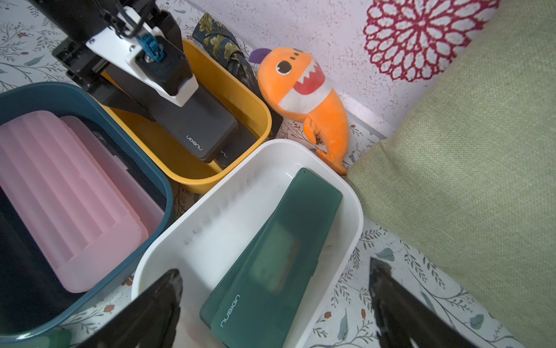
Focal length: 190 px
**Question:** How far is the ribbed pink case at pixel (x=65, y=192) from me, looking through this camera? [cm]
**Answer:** about 20.5 centimeters

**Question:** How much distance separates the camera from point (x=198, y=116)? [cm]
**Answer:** about 26.2 centimeters

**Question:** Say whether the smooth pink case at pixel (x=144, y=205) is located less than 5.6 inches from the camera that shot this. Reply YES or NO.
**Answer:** NO

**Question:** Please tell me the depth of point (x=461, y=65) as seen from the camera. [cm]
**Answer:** about 22.1 centimeters

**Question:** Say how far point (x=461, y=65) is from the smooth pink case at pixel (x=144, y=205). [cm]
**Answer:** about 39.9 centimeters

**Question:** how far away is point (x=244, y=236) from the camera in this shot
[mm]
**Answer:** about 269 millimeters

